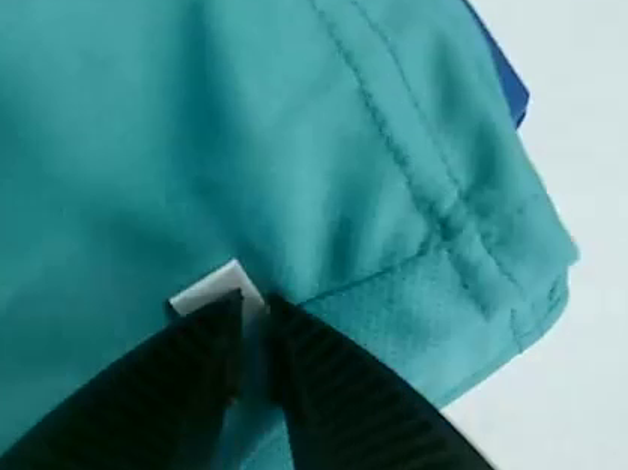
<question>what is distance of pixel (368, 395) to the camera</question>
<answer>About 10.5 centimeters</answer>
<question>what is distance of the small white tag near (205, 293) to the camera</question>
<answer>About 14.3 centimeters</answer>
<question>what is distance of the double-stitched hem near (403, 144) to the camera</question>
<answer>About 15.3 centimeters</answer>
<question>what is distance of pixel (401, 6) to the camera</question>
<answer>About 15.4 centimeters</answer>
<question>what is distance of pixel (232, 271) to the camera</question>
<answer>About 14.4 centimeters</answer>
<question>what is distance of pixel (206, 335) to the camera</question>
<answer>About 11.9 centimeters</answer>
